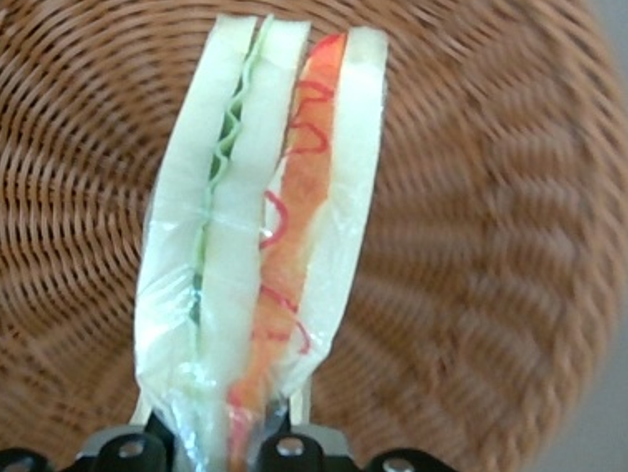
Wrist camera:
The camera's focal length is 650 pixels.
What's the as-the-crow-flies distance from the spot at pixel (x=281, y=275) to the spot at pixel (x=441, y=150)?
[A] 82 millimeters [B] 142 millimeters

B

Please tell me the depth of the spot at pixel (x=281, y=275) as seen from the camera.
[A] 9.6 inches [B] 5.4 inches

B

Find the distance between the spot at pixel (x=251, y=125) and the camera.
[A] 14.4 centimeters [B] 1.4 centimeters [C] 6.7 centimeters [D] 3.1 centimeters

A

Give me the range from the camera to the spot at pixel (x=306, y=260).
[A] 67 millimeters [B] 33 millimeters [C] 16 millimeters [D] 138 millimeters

D

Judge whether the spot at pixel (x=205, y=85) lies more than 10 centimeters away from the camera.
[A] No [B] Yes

B

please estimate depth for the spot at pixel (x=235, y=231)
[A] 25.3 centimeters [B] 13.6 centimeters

B

